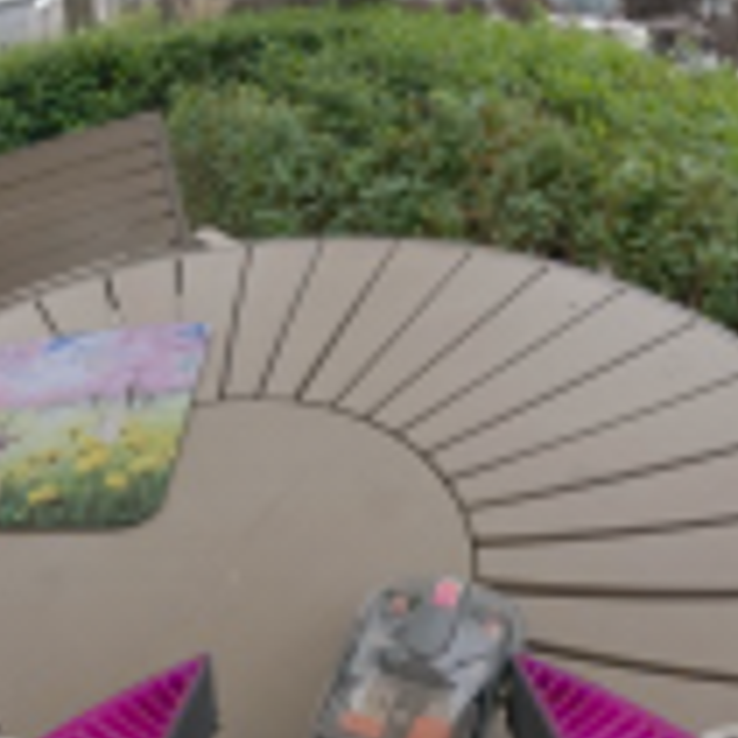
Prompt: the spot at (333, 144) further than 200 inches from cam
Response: no

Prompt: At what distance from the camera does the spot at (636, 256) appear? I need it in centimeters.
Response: 159.5 centimeters

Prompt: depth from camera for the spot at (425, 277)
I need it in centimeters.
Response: 52.9 centimeters

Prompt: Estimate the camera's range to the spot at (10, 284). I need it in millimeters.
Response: 919 millimeters

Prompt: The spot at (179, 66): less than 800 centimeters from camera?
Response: yes

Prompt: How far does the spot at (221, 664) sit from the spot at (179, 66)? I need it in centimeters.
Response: 388.6 centimeters

